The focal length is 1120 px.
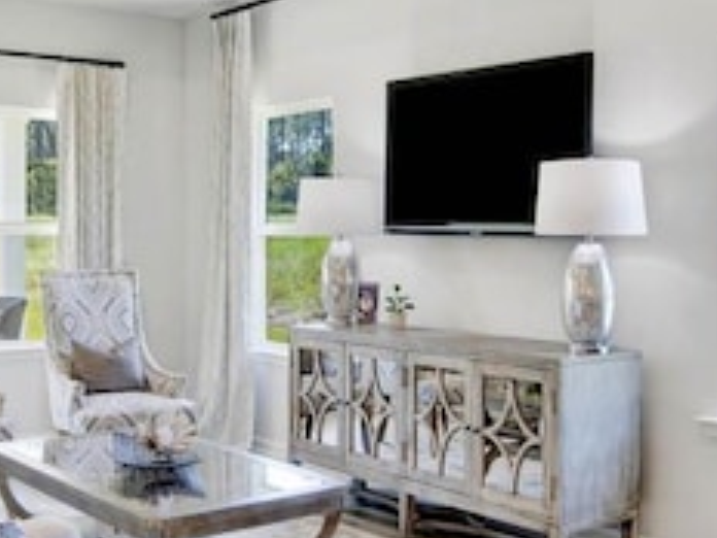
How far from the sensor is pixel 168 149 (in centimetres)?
720

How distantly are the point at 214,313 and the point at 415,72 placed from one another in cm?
207

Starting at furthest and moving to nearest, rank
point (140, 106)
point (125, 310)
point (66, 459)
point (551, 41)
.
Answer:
point (140, 106), point (125, 310), point (551, 41), point (66, 459)

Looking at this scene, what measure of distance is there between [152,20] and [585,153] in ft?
11.3

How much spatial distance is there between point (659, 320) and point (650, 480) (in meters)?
0.64

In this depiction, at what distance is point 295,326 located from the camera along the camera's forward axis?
544 cm

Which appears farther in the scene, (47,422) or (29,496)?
(47,422)

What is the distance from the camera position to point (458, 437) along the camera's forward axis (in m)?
4.63

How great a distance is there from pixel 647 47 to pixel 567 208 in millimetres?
751

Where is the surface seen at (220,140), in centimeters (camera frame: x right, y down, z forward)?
(-84, -78, 670)

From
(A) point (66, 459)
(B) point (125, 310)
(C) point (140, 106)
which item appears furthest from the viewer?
(C) point (140, 106)

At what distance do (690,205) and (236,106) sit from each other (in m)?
3.02

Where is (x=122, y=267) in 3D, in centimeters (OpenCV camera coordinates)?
(-149, -1, 692)

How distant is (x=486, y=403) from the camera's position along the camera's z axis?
4.52 metres

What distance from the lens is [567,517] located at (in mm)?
4247

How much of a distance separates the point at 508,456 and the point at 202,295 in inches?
125

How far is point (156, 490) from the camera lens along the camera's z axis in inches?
141

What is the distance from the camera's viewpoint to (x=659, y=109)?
4.55 meters

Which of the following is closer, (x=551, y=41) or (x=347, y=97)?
(x=551, y=41)

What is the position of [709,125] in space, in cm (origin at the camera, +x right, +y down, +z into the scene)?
(133, -55, 439)

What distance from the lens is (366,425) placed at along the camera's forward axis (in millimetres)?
5060

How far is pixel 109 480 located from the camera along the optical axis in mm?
3675

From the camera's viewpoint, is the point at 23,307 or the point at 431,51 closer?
the point at 431,51
